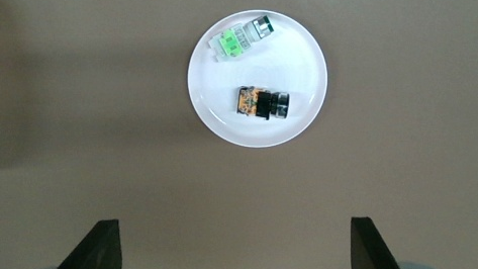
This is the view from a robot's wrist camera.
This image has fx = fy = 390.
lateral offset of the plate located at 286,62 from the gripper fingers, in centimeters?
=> Right 4.8 centimeters
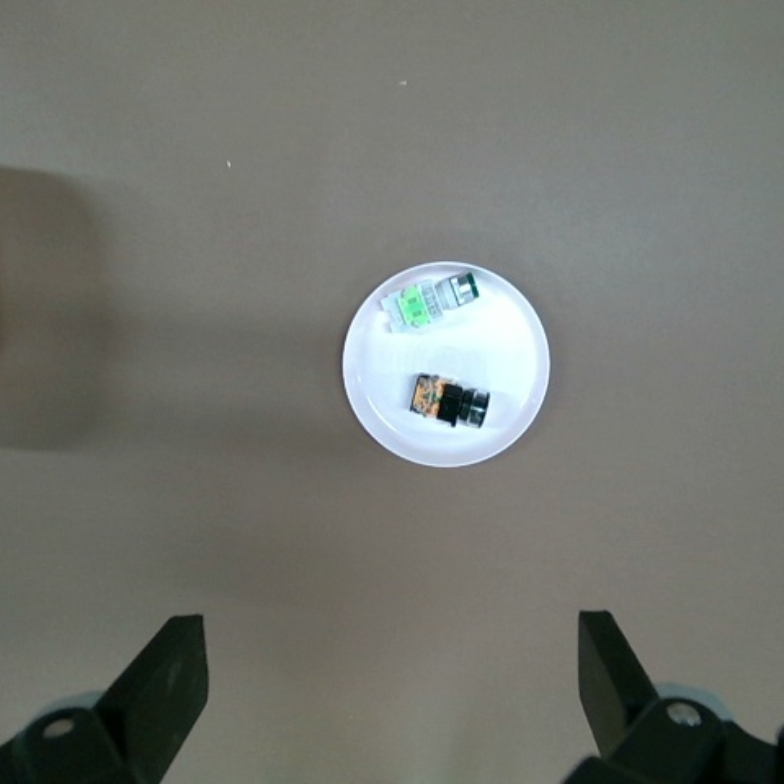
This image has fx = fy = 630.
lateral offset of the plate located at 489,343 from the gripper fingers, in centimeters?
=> Right 6.5 centimeters
